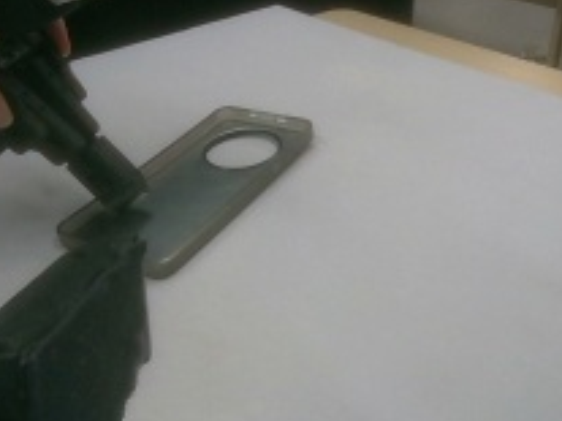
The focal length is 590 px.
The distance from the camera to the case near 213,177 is 15 in.
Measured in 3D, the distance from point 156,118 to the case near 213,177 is 4 in.
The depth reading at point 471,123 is 16 in.
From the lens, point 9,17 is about 11 in away.
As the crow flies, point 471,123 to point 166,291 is 10 in.
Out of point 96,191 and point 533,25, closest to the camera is point 96,191.
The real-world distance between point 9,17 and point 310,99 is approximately 9 in.
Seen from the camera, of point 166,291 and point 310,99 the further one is point 310,99.
